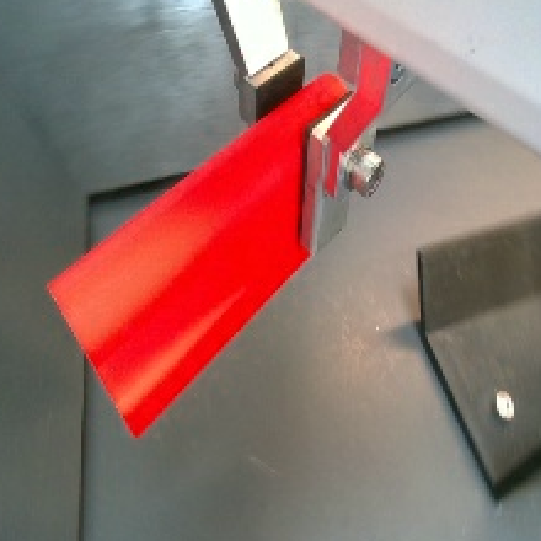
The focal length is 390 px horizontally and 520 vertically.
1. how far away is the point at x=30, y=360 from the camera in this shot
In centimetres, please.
20
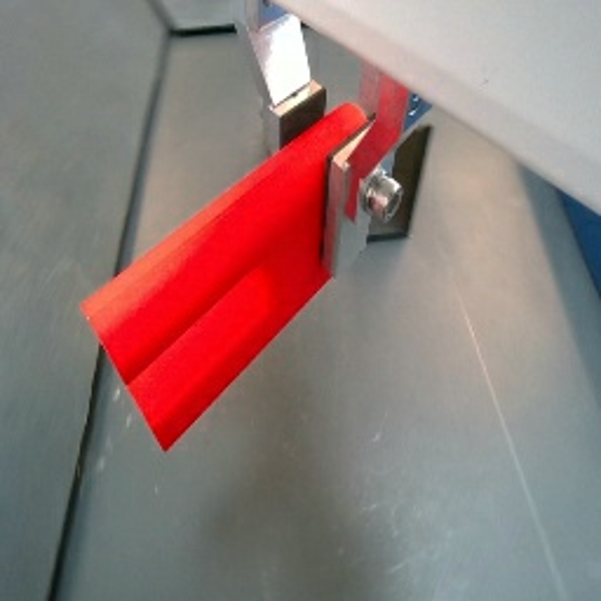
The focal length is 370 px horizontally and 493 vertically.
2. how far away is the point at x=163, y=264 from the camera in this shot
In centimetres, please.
10
